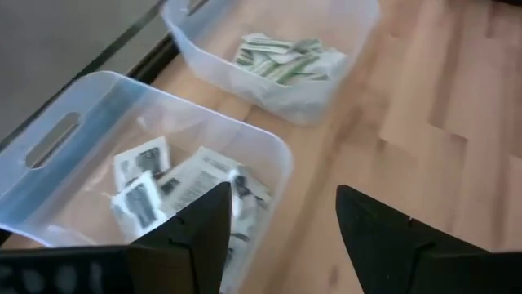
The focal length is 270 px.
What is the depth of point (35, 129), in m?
0.203
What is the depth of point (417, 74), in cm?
33.1
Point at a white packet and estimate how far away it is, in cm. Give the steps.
Position in the image: (148, 158)
Edge pixels: (114, 174), (169, 151)
Size in the image = sqrt((169 - 114)**2 + (174 - 151)**2) = 60 px
Real size ~ 5.7 cm
Depth = focal length * real size / size in the image = 270 * 5.7 / 60 = 25.6 cm
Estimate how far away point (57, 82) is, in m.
1.407
